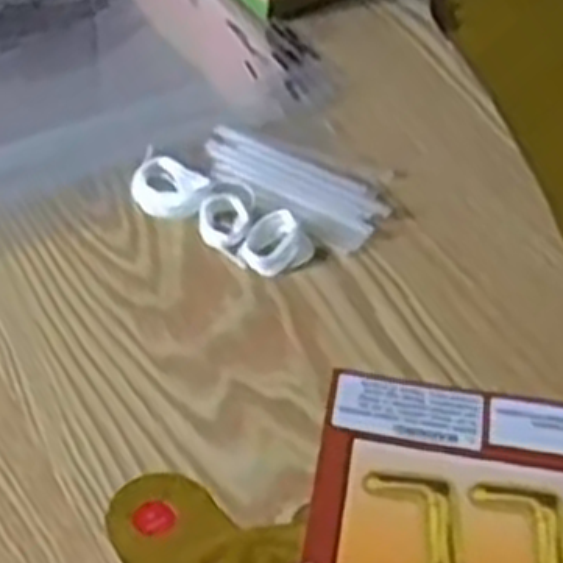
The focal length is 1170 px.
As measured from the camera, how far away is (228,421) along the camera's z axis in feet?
1.483

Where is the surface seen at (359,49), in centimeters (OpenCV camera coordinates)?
(4.1, -12.2, 62.8)

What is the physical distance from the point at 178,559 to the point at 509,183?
0.845 ft

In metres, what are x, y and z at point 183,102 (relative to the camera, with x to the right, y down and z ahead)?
(-0.050, -0.091, 0.595)

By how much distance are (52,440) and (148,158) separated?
167 mm

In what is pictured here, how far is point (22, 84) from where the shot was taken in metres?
0.602

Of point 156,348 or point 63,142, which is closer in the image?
point 156,348

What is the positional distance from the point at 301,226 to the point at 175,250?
57 mm

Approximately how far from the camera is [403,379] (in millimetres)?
474

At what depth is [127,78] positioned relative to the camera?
61.0cm

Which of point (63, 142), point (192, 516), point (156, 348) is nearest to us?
point (192, 516)

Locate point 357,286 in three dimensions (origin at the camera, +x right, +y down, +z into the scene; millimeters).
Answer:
(33, 2, 509)

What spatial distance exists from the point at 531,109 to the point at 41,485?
0.321 m

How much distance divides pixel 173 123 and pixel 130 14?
0.340 ft

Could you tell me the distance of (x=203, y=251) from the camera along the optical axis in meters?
0.514

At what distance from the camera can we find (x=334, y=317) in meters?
0.496

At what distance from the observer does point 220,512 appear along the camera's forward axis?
0.421 m

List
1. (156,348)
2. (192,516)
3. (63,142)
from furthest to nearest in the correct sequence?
(63,142) → (156,348) → (192,516)

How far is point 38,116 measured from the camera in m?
0.584

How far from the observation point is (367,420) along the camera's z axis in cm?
45.5

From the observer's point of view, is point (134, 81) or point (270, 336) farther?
point (134, 81)

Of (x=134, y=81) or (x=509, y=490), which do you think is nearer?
(x=509, y=490)

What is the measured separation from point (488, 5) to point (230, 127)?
0.593 ft
